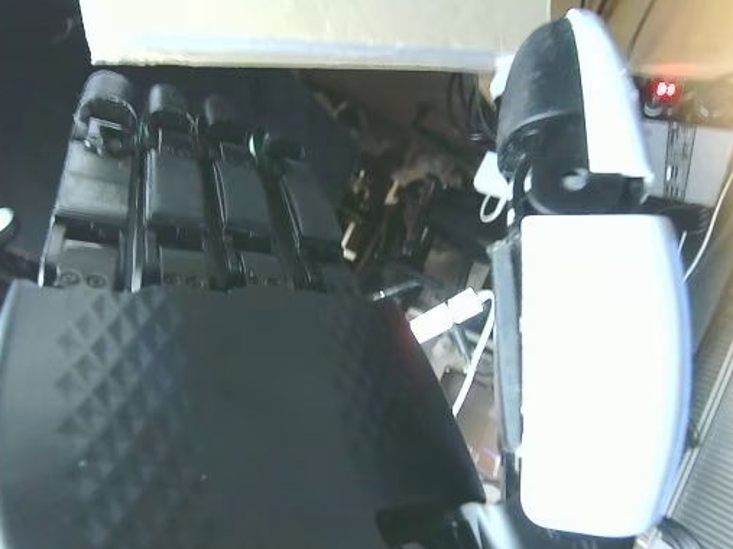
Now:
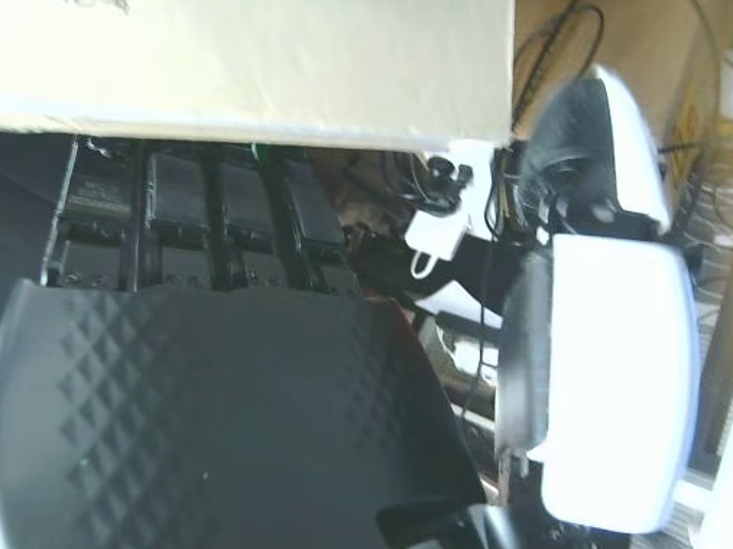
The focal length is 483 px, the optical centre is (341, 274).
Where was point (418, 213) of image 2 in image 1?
[487, 155]
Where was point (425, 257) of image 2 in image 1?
[494, 201]
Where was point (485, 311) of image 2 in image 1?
hidden
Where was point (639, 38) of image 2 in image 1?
out of view
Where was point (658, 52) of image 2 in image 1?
out of view
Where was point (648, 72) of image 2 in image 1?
out of view
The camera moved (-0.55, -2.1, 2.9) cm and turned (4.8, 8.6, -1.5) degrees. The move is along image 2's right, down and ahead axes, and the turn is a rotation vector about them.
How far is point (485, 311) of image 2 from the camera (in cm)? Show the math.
Match in image 1: hidden, so can't triangulate
Depth ≈ 85.7 cm
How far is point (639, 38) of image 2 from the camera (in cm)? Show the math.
Match in image 1: out of view, so can't triangulate
Depth ≈ 51.4 cm
